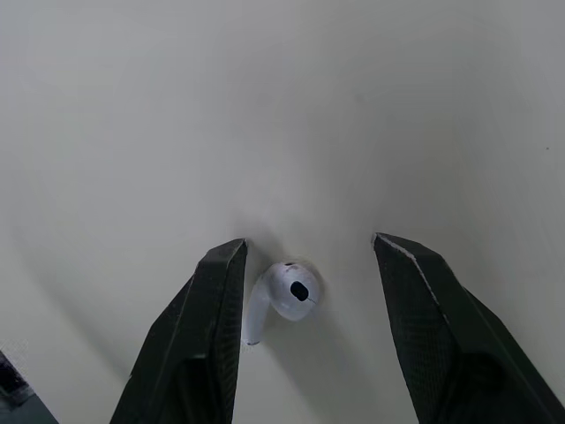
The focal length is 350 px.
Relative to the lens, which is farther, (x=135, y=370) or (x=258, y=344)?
(x=258, y=344)

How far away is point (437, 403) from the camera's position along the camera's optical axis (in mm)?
67

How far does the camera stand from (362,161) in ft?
0.31

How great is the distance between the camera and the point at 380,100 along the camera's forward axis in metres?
0.09

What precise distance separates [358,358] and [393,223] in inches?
1.70

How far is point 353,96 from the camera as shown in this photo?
91 millimetres

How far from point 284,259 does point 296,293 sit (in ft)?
0.04

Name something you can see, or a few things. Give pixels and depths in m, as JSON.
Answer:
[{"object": "earbud", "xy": [286, 293], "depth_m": 0.103}]

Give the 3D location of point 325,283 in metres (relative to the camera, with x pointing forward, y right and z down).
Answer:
(0.103, 0.012, 0.021)

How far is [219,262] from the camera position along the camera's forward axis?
0.08 m

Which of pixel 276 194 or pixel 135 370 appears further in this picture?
pixel 276 194

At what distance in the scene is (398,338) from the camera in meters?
0.09

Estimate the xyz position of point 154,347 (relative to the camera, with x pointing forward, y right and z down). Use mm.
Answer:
(63, -24, 25)

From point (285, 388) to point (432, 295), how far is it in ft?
0.22

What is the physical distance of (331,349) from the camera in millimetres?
106

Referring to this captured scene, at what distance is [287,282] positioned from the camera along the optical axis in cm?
10.2

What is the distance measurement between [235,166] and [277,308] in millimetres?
44
